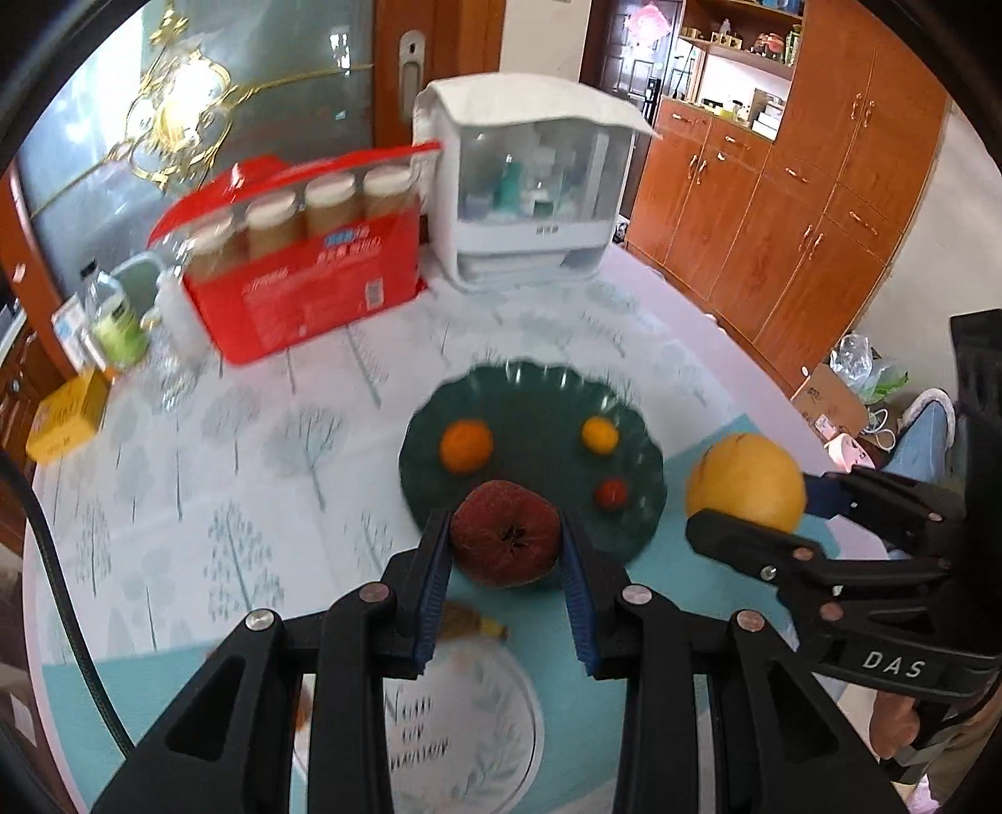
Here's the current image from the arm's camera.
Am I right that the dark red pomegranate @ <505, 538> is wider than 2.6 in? No
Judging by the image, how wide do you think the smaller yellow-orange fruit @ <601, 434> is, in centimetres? 3.7 cm
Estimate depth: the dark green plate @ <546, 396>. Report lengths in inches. 15.7 in
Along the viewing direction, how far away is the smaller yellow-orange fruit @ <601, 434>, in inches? 13.9 in
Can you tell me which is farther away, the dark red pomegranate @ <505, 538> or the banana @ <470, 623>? The banana
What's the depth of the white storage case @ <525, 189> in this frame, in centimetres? 42.7 cm
